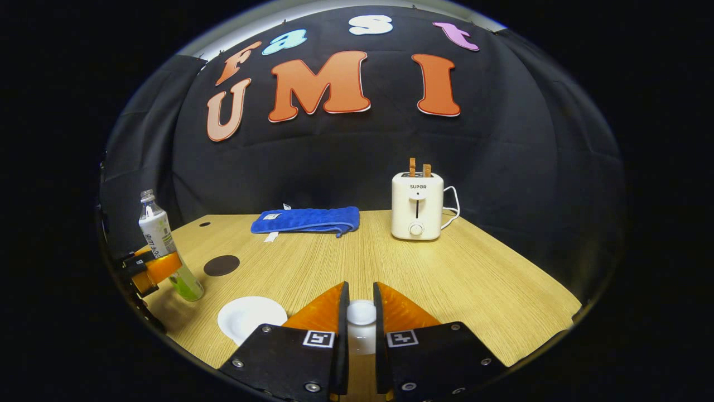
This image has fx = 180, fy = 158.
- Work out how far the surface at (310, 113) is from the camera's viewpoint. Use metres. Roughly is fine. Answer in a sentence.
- The surface at (310, 113) has a depth from the camera of 0.54 metres.
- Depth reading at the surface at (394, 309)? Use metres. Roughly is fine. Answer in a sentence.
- From the viewpoint of this photo, the surface at (394, 309) is 0.10 metres away.
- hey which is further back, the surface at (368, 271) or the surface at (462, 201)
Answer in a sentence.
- Of the surface at (368, 271) and the surface at (462, 201), the more distant from the viewpoint is the surface at (462, 201).
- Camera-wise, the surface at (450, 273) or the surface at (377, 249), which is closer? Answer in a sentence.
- In the depth comparison of the surface at (450, 273) and the surface at (377, 249), the closer one is the surface at (450, 273).
